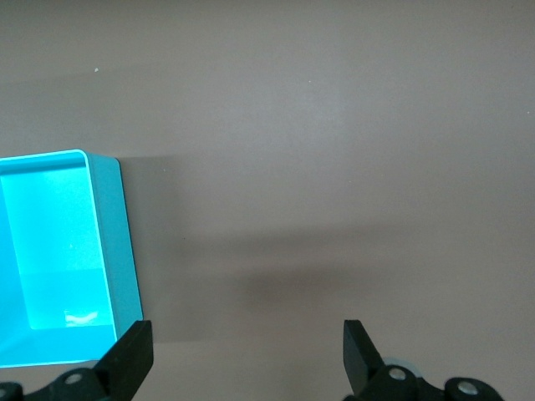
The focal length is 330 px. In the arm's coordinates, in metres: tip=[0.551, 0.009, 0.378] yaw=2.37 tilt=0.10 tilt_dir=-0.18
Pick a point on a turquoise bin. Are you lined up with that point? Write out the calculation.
Turquoise bin: at (118, 251)
Where the gripper would land: (283, 208)
Gap right in the picture ~ -0.259 m
Gap up in the picture ~ -0.057 m
Picture right, in the arm's axes = (cos(yaw), sin(yaw)) = (cos(2.37), sin(2.37)) = (-0.717, 0.697)
Picture up, in the arm's axes = (-sin(yaw), cos(yaw)) = (-0.697, -0.717)
Move = gap right * picture right + gap up * picture up = -0.259 * (-0.717, 0.697) + (-0.057) * (-0.697, -0.717) = (0.225, -0.140) m
New position = tip + move = (0.551, 0.009) + (0.225, -0.140) = (0.776, -0.131) m
Distance to move = sqrt(0.225**2 + (-0.140)**2) = 0.265 m
Lined up (within 0.02 m)? 0.265 >= 0.02, so no
